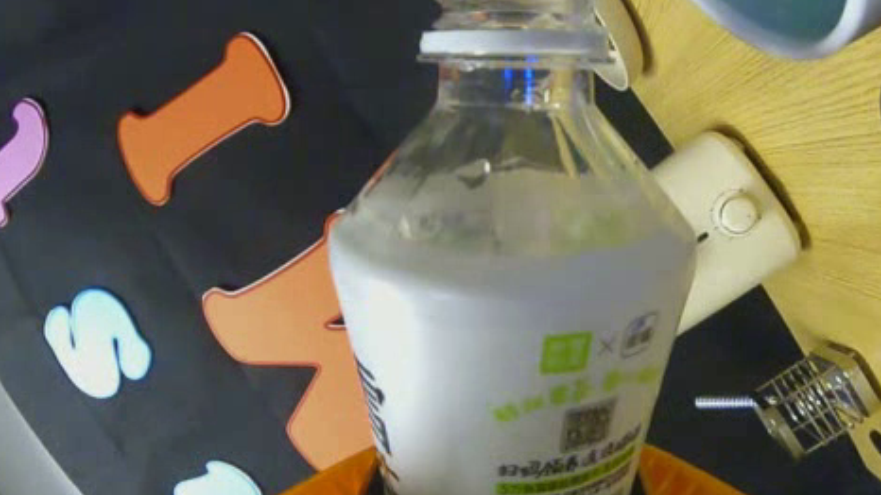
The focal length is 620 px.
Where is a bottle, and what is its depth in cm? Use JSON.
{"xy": [511, 237], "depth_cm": 8.3}
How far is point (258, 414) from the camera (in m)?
0.78
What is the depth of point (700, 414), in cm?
71.9
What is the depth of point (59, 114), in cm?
83.4
